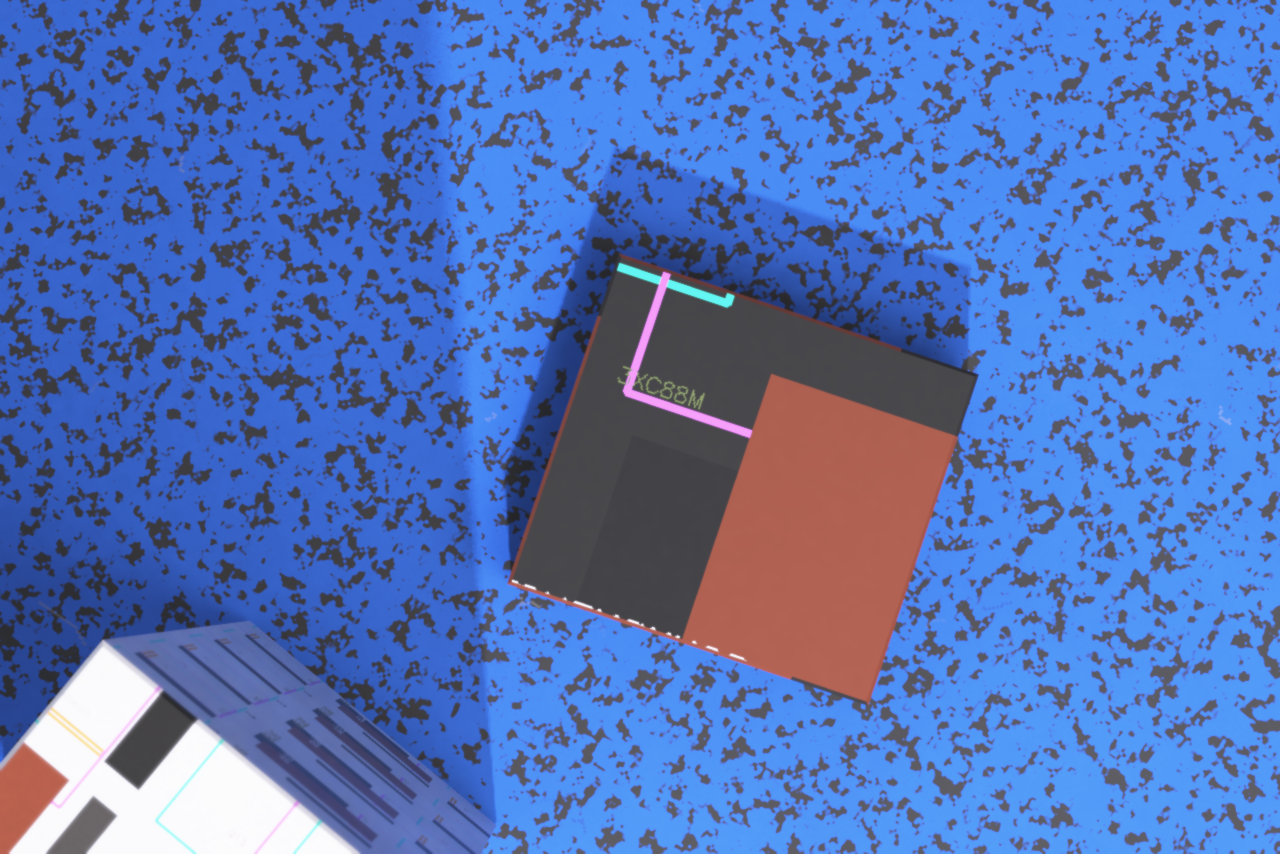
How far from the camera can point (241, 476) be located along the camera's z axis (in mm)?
784

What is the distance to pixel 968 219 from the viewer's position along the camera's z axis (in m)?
0.79

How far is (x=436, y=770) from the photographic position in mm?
781

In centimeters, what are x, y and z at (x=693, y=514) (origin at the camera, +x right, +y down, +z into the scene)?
(1.1, 1.8, 75.6)

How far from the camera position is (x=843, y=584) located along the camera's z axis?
75.5 cm

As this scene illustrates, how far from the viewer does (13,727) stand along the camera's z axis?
0.78 m

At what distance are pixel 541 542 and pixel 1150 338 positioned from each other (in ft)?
0.47

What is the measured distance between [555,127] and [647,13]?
3.2 centimetres

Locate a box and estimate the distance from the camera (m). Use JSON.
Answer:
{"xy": [743, 479], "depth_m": 0.756}

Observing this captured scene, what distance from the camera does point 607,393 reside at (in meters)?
0.76

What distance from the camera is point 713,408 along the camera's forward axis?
75.7cm

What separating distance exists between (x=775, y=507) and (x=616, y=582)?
0.04 metres

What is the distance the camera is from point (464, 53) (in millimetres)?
788

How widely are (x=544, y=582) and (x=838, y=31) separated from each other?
0.14 meters

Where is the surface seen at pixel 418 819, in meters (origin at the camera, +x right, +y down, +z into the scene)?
(-0.041, 0.074, 0.673)
